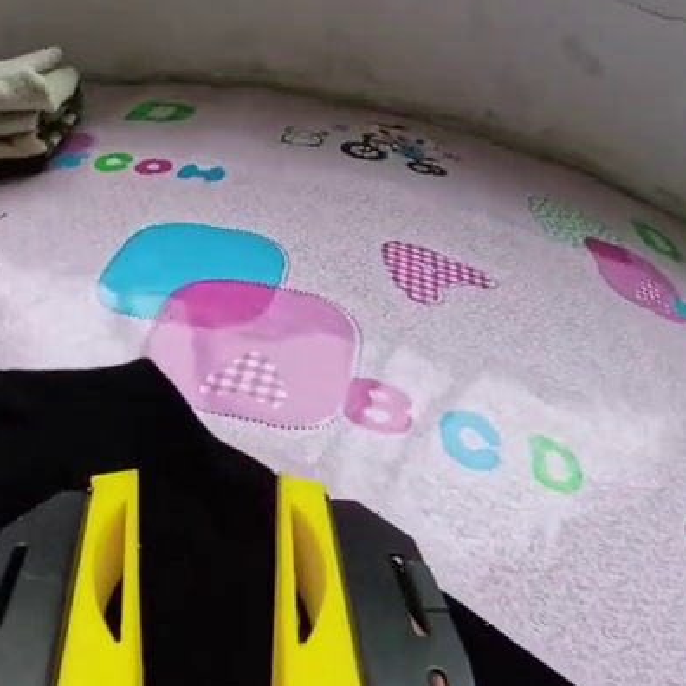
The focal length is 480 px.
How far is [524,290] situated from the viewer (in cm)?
44.2

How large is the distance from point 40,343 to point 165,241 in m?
0.14

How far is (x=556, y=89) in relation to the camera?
69.5cm

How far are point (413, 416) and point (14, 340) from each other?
0.27 meters

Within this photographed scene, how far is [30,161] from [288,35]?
435 mm

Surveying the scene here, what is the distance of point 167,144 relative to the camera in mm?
534

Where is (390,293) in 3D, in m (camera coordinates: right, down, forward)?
(0.037, -0.039, 0.387)

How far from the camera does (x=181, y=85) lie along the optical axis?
723 millimetres

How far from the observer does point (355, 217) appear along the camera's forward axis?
466 mm

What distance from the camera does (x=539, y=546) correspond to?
0.25 metres

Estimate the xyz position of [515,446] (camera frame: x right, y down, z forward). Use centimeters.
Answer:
(11.2, 6.0, 30.3)

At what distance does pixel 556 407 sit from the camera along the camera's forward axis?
341 millimetres

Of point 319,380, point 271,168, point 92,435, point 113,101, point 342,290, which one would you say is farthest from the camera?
point 113,101

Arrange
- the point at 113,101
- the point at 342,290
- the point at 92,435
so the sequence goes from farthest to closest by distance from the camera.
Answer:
the point at 113,101 > the point at 342,290 > the point at 92,435

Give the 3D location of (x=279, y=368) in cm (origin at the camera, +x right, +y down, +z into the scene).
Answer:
(-3.9, 1.5, 30.4)

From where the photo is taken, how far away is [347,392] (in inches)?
11.84

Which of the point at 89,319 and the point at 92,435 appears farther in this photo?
the point at 89,319

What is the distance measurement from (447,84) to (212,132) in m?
0.37

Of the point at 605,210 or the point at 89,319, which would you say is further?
the point at 605,210

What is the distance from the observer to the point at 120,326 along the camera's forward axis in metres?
0.30

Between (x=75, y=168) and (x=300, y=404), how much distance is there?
0.39 m

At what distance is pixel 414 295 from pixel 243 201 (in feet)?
0.60
